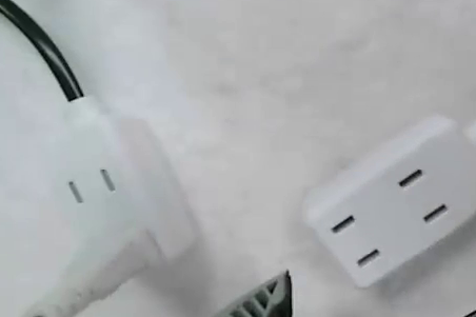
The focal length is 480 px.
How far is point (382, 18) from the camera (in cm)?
11.8
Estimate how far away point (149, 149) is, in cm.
13.3
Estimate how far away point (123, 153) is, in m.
0.13
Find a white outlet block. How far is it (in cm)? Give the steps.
Location: (403, 198)
Opposite edges: (380, 146), (441, 239)
Size in pixels = sqrt((441 - 380)^2 + (239 - 146)^2) = 111 px
True size: about 3.0 cm
Depth = focal length * true size / size in pixels = 480 * 3.0 / 111 = 13.0 cm
